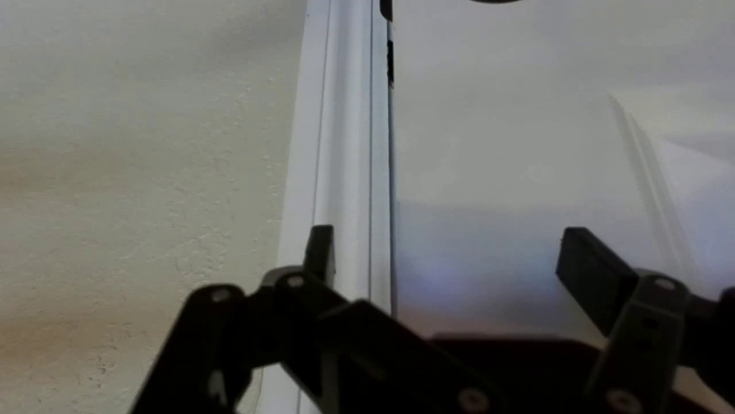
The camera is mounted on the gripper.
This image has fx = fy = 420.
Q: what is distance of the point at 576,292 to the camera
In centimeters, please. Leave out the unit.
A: 15.0
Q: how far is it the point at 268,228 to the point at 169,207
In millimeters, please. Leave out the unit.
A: 77
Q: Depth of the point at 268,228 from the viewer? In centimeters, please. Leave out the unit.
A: 26.6
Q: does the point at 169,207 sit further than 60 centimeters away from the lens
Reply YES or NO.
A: NO
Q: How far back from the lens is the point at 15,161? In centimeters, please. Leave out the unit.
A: 33.7
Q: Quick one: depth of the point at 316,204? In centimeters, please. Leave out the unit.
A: 25.2
